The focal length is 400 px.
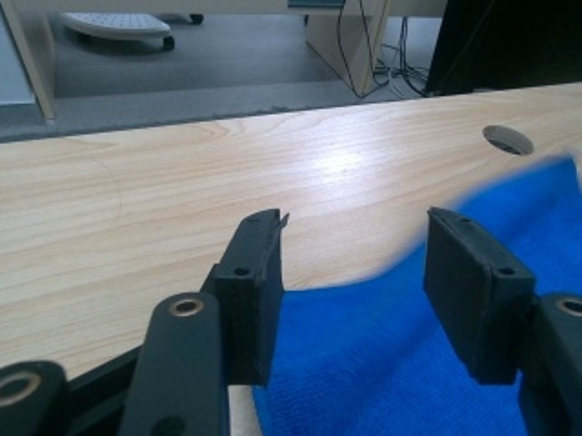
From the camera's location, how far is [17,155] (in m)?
0.266

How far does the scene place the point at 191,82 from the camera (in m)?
1.536

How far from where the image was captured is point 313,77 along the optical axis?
168.9cm

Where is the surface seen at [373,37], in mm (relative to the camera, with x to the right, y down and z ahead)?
(318, -692, 1481)

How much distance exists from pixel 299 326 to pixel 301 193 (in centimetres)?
10.5

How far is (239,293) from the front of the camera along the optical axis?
0.073 metres

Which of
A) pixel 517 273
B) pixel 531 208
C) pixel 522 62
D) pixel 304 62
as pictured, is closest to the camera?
pixel 517 273

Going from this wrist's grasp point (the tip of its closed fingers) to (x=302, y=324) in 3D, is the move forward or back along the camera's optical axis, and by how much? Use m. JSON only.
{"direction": "forward", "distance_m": 0.082}

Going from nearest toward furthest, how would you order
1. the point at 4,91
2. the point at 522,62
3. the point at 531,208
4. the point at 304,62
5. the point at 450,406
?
the point at 450,406 → the point at 531,208 → the point at 4,91 → the point at 522,62 → the point at 304,62

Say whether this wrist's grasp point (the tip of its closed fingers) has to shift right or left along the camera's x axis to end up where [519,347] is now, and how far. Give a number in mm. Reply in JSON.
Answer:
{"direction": "right", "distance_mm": 26}

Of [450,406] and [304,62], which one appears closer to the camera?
[450,406]

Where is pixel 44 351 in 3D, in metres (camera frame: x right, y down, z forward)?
(-0.108, 0.059, 0.178)

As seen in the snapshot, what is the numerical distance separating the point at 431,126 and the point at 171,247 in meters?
0.261

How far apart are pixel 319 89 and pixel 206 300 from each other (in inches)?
64.66

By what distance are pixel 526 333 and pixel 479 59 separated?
1.498m

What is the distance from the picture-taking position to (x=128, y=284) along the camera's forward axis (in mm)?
206

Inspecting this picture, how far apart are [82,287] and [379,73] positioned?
5.699 ft

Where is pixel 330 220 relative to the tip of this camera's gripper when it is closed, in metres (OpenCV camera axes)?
(0.009, -0.005, 0.144)

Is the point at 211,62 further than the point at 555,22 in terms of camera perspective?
Yes

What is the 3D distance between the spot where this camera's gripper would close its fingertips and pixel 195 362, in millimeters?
65

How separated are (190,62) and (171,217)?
1.581 meters

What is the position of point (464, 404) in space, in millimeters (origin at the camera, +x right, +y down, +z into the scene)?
(80, 86, 177)

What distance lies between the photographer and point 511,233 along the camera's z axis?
26.2 centimetres

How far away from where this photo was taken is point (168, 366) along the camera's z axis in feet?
0.183

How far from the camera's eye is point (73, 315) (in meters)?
0.191

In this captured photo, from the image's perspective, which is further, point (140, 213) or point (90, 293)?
point (140, 213)

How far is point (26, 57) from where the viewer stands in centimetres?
113.7
